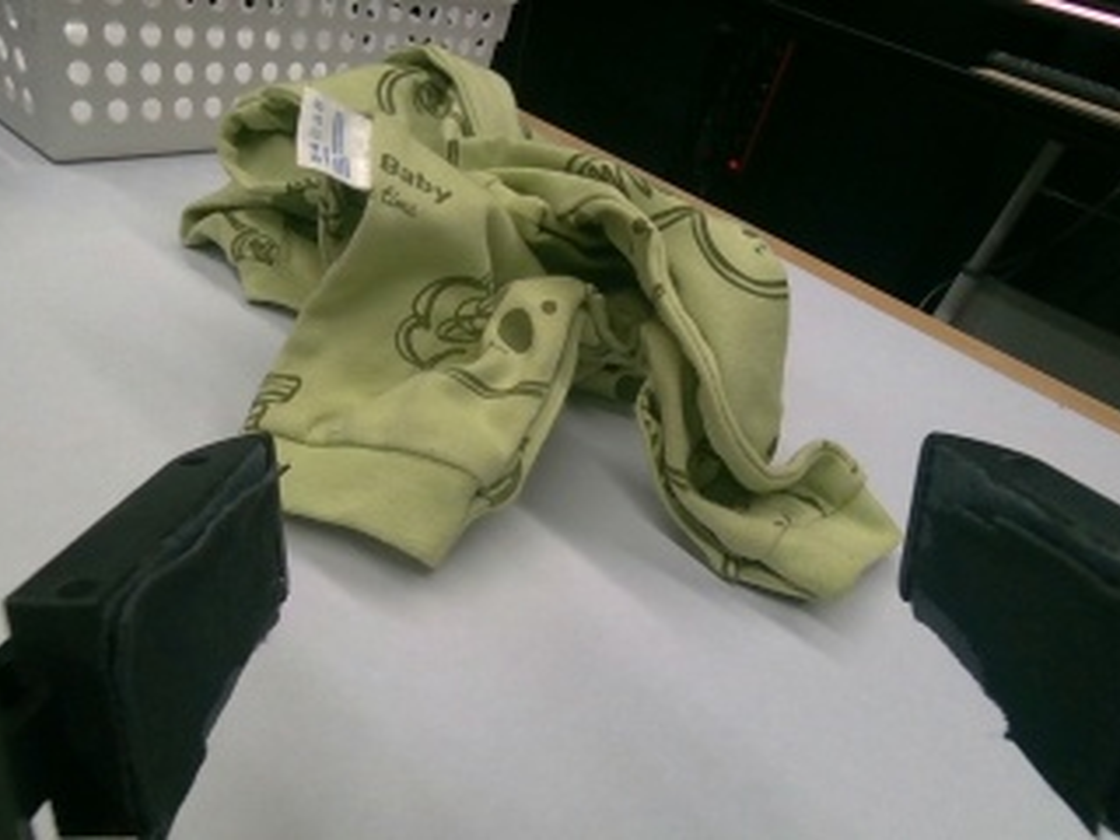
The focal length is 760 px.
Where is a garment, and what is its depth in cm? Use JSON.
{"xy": [498, 281], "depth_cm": 22.7}
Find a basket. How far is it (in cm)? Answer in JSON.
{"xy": [113, 78], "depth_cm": 31.7}
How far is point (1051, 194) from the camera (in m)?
1.48
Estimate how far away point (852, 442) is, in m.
0.30
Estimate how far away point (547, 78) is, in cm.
185.5
